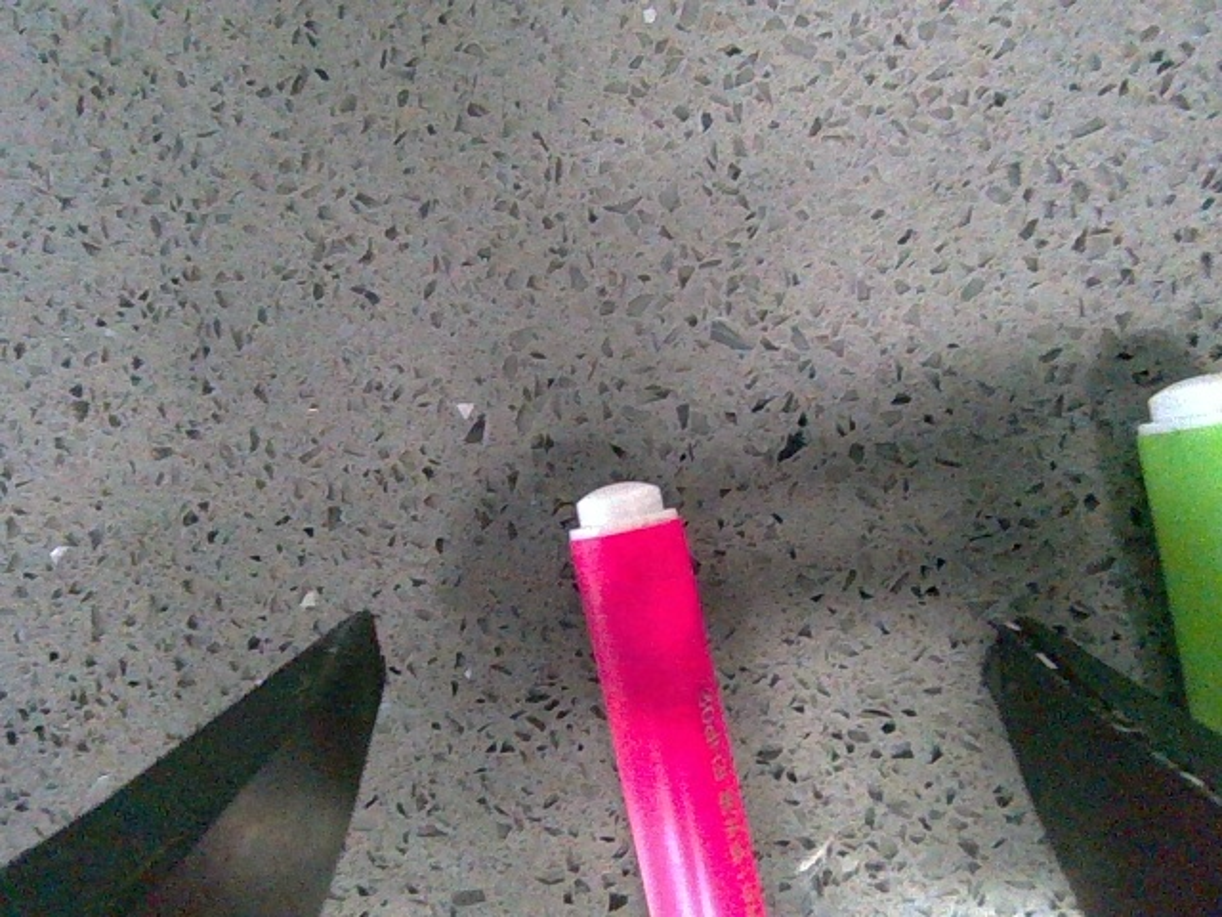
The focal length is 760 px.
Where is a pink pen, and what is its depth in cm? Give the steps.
Pixel: (663, 707)
Endpoints: (607, 717), (719, 693)
Span in the image = √((719 - 607)² + (717 - 693)²) = 115 px
Real span ≈ 1.6 cm
Distance = focal length · real span / span in the image = 760 · 1.6 / 115 = 10.6 cm
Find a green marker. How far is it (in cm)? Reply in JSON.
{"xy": [1194, 554], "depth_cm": 9.3}
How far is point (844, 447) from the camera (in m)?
0.111
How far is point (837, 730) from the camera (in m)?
0.110
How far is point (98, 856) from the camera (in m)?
0.060
